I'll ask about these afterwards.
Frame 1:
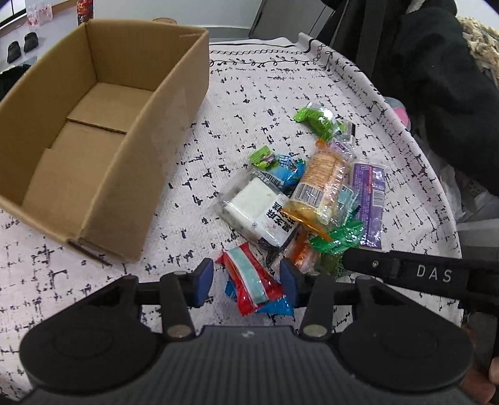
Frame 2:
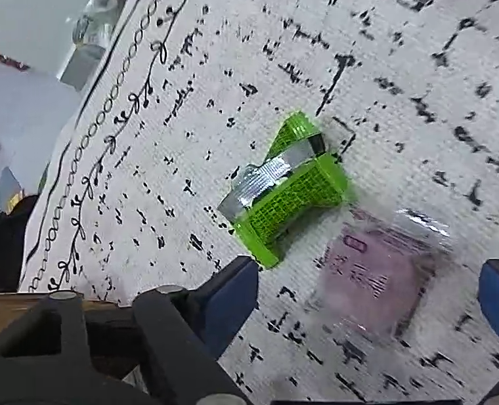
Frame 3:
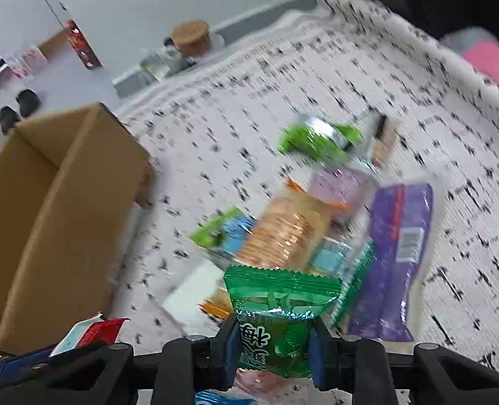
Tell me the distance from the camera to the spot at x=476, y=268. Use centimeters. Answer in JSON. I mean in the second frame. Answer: {"value_cm": 16.6}
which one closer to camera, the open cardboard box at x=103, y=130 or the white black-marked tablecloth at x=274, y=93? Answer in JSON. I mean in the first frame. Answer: {"value": "open cardboard box"}
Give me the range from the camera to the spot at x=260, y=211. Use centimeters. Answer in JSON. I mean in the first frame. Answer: {"value_cm": 19.9}
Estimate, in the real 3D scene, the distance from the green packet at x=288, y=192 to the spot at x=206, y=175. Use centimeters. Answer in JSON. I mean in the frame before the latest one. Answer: {"value_cm": 6.8}
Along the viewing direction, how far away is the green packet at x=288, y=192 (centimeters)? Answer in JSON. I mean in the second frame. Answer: {"value_cm": 20.4}
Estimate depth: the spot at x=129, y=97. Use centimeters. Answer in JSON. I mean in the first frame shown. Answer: {"value_cm": 22.9}
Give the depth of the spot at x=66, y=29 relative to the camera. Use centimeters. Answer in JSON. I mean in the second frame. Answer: {"value_cm": 123.3}
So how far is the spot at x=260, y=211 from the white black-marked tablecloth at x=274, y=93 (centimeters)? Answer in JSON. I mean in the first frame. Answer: {"value_cm": 18.2}
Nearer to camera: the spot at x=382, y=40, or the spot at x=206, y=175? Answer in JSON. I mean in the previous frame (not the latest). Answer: {"value": "spot at x=382, y=40"}
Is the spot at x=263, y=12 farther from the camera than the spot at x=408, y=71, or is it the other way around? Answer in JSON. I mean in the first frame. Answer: {"value": "spot at x=263, y=12"}
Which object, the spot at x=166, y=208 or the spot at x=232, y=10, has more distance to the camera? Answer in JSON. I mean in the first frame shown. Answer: {"value": "spot at x=232, y=10"}
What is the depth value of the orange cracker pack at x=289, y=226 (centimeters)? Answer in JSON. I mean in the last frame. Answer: {"value_cm": 21.4}
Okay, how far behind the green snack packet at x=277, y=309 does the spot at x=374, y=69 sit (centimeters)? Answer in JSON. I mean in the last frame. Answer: {"value_cm": 19.3}
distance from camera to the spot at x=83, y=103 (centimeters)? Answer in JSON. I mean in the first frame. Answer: {"value_cm": 21.0}
